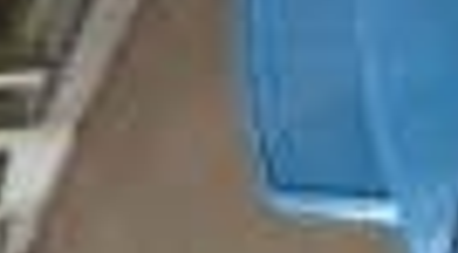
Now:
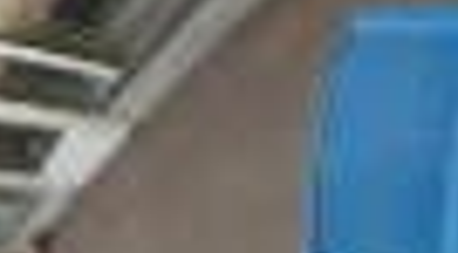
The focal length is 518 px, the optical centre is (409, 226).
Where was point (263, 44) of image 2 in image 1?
[178, 0]
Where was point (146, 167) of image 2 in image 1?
[100, 156]
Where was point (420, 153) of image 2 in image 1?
[348, 48]
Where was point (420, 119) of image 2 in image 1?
[339, 14]
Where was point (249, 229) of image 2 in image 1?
[215, 187]
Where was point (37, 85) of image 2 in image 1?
out of view
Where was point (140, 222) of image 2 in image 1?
[110, 214]
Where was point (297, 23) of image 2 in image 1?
out of view
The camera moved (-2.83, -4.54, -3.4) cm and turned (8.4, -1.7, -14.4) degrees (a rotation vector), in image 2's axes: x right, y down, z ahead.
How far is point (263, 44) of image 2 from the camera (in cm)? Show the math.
Match in image 1: (178, 0)
Lens distortion: too large to triangulate
Estimated depth ≈ 175.7 cm
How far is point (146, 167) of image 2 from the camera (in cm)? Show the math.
Match in image 1: (100, 156)
Lens distortion: too large to triangulate
Estimated depth ≈ 229.2 cm
